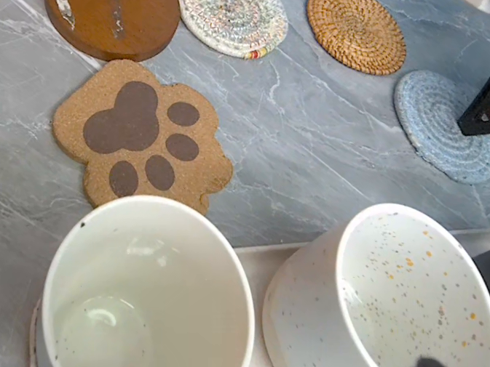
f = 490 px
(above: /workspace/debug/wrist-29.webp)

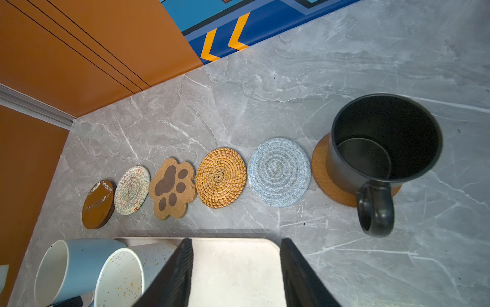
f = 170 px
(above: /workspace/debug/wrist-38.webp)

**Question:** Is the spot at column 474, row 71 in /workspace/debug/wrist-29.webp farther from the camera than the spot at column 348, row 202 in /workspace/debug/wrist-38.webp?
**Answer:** yes

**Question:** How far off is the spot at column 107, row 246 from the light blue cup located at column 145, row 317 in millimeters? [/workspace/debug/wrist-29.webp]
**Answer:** 74 mm

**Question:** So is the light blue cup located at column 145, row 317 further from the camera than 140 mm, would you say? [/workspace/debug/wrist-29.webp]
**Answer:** yes

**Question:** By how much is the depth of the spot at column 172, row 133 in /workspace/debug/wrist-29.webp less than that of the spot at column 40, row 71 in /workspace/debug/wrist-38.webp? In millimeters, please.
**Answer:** 150 mm

